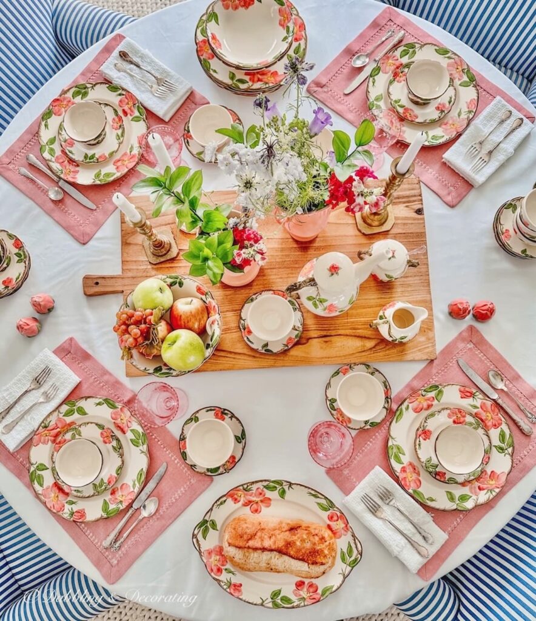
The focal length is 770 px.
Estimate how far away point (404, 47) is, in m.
1.837
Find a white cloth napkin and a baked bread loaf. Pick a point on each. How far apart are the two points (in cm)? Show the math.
White cloth napkin: pixel (397, 518), depth ~ 172.6 cm
Baked bread loaf: pixel (279, 546), depth ~ 169.7 cm
Difference in the image plane ~ 27.1 cm
Depth difference = 172.6 - 169.7 = 2.9 cm
Straight-line distance = sqrt(difference in the image plane**2 + depth difference**2) = sqrt(27.1**2 + 2.9**2) = 27.3 cm
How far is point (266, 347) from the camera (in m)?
1.765
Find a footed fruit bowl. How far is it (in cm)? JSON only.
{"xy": [168, 326], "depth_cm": 154.3}
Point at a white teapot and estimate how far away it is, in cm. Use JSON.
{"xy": [332, 282], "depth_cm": 159.4}
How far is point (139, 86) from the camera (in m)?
1.860
